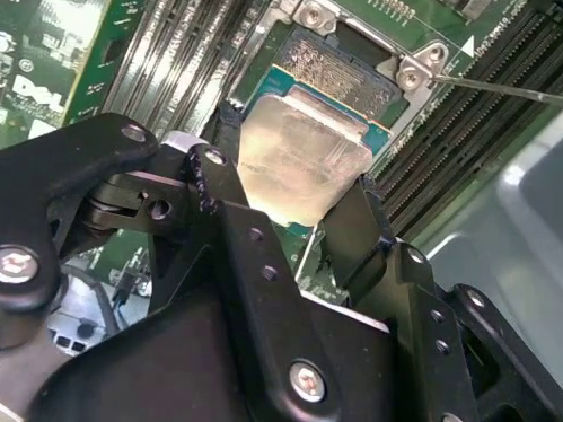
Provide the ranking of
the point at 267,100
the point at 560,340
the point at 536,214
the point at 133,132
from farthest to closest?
the point at 536,214, the point at 560,340, the point at 267,100, the point at 133,132

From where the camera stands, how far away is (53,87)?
0.178 meters

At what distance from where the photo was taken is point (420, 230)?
22.7cm

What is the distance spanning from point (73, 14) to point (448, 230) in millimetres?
191

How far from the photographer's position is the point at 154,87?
0.581 feet

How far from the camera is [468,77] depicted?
0.595ft

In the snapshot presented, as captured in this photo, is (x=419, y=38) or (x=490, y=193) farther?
(x=490, y=193)

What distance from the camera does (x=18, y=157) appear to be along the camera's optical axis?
7.7cm

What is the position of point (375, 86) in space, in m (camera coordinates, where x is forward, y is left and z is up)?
(0.179, -0.037, 0.050)

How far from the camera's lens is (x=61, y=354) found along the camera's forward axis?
62mm

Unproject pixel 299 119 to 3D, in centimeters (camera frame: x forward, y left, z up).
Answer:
(13.5, -0.5, 2.8)

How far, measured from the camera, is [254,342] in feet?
0.214

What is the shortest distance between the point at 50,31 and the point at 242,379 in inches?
6.28

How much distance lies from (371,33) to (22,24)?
132 mm

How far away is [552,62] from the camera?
0.576 ft

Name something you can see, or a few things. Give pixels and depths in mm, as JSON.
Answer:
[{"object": "cpu", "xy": [302, 147], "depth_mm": 140}]

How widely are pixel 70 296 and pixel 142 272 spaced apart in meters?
0.062

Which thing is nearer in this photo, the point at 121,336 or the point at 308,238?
the point at 121,336
